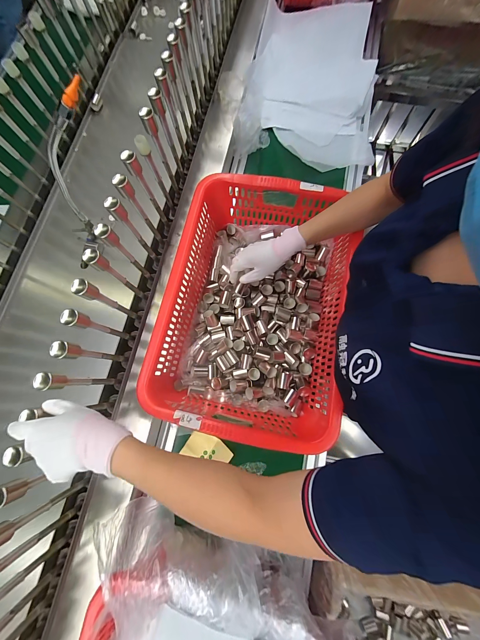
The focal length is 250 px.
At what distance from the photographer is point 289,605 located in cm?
38.0

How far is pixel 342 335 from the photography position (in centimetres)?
30.6

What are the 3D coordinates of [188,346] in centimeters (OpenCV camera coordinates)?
(-11.8, 6.1, 56.8)

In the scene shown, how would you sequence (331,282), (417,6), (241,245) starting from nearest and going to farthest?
(331,282) → (241,245) → (417,6)

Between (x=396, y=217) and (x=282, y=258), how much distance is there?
241 mm

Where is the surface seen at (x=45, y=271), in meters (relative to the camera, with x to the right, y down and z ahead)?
(-0.584, -0.145, 0.737)

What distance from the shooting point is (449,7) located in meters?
0.768

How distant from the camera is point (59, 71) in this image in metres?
0.653

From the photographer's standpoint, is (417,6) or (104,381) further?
(417,6)

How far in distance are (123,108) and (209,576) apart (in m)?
1.510

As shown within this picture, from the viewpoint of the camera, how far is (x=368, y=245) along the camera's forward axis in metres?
0.306

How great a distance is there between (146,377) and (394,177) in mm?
518

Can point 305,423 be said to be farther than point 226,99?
No

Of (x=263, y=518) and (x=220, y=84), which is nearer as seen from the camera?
(x=263, y=518)

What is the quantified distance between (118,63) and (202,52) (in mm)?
413

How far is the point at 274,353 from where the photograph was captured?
538 mm

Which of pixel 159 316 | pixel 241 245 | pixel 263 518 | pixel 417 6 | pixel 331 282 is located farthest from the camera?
pixel 417 6

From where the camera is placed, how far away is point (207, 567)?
15.43 inches

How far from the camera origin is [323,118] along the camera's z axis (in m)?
0.763

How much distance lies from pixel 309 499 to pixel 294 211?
0.560m

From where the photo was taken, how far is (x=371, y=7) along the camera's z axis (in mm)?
810

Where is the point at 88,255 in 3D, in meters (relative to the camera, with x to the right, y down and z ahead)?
(-0.245, -0.104, 0.398)

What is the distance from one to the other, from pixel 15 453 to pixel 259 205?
0.631 m
